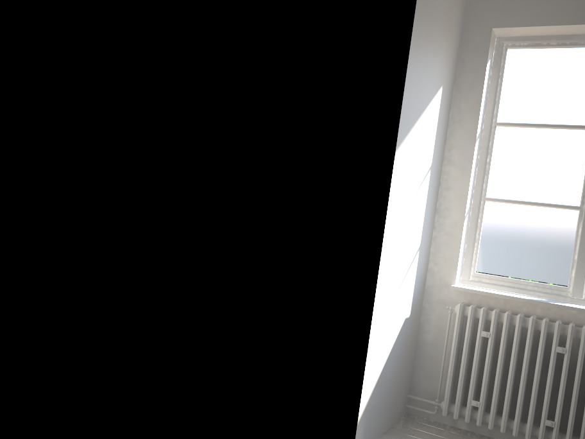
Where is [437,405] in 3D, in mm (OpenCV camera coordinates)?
(852, 1098, 3342)

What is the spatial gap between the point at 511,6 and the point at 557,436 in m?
2.41

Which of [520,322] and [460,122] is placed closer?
[520,322]

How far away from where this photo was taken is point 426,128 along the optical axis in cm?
310

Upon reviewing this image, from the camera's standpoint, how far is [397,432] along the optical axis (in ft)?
10.3

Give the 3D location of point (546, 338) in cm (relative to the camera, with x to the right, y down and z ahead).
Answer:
(141, 66, 318)

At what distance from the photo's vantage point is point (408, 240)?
121 inches

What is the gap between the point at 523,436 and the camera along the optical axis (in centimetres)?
320

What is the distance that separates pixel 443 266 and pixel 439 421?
93 centimetres

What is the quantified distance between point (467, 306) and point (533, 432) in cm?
75

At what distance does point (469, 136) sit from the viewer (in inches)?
135

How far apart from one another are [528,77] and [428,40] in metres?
0.93

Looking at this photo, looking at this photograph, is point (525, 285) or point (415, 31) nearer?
point (415, 31)

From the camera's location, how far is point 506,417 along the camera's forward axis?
311 centimetres

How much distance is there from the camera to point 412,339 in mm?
3388

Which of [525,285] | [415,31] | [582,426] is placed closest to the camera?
[415,31]

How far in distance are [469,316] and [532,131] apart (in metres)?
1.18

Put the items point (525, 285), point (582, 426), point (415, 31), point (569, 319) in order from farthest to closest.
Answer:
1. point (525, 285)
2. point (569, 319)
3. point (582, 426)
4. point (415, 31)

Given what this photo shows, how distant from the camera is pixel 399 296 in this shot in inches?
120

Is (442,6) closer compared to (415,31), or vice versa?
(415,31)

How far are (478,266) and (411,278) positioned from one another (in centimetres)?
60

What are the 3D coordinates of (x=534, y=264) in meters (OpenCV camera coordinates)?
(1.44, 0.27, 3.41)

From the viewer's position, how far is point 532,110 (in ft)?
11.4
